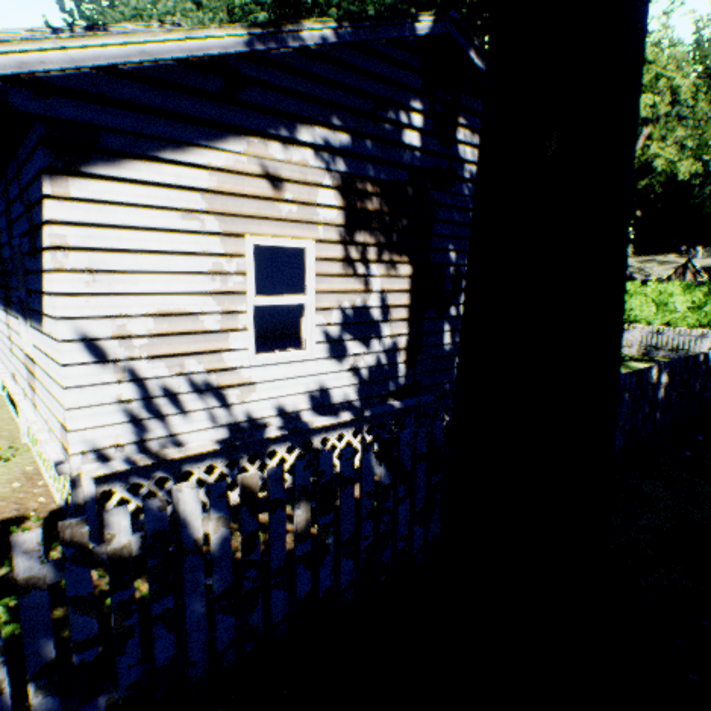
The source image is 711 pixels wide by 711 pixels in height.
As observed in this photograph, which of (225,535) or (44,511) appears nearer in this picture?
(225,535)

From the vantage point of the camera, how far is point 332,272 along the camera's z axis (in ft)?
22.6

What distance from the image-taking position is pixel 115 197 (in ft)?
16.4

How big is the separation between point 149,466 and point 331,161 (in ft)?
15.0

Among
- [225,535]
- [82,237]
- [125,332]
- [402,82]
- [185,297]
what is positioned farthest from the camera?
[402,82]

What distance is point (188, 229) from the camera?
5511 millimetres

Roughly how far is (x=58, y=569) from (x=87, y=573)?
0.55 feet

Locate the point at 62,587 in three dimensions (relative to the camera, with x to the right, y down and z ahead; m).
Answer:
(-2.96, 2.35, 4.80)

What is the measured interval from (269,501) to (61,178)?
3669 millimetres

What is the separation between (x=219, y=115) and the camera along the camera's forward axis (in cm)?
559

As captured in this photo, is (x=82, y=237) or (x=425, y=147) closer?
(x=82, y=237)

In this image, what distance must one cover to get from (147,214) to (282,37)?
2.45m

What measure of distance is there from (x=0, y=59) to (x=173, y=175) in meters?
1.71

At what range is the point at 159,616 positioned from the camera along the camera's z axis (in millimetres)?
3333

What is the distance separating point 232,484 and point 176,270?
11.1ft

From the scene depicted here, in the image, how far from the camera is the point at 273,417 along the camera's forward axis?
654cm

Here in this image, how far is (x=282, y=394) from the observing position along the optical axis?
21.6 ft

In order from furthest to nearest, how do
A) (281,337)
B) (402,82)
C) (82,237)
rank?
1. (281,337)
2. (402,82)
3. (82,237)

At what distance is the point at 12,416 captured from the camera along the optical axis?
1086 centimetres

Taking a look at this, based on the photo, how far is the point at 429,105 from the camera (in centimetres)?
771

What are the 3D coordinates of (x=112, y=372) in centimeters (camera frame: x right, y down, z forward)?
(-261, 18, 516)

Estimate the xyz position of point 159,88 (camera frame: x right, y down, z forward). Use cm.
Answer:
(-206, -280, 515)
